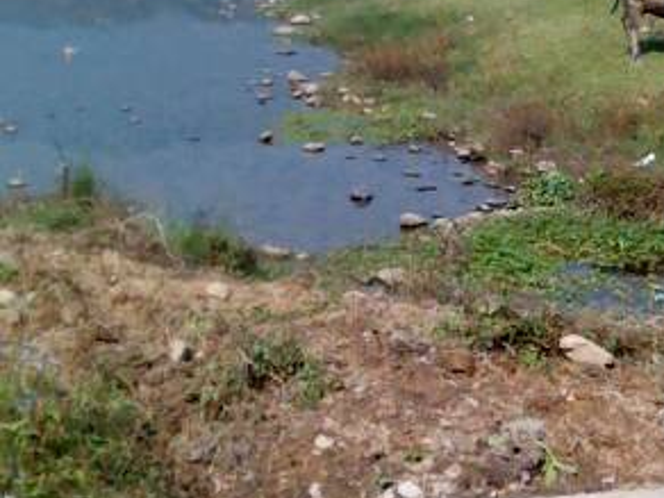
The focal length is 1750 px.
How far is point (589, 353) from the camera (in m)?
9.656
